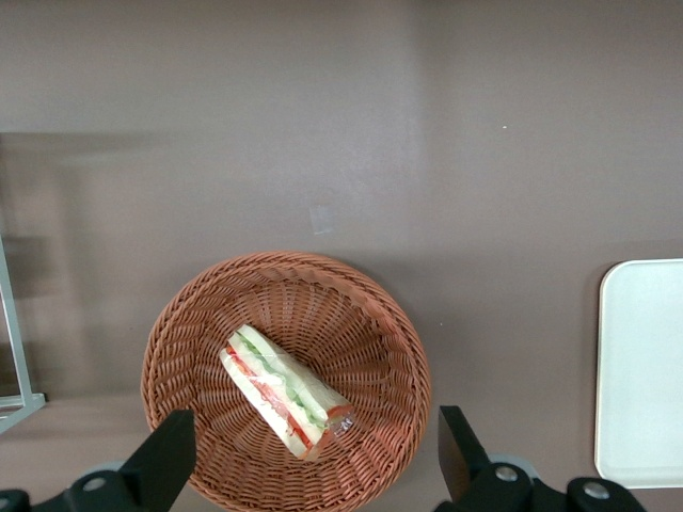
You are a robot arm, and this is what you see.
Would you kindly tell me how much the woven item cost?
Sorry, the photo can't show its price.
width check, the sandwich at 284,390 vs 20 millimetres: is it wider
yes
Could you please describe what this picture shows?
A wrapped sandwich lies in a round brown wicker basket on a grey surface, with a pale rectangular tray-like object to the right and two dark gripper fingers at the bottom.
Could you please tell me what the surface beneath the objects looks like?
A plain, smooth grey surface.
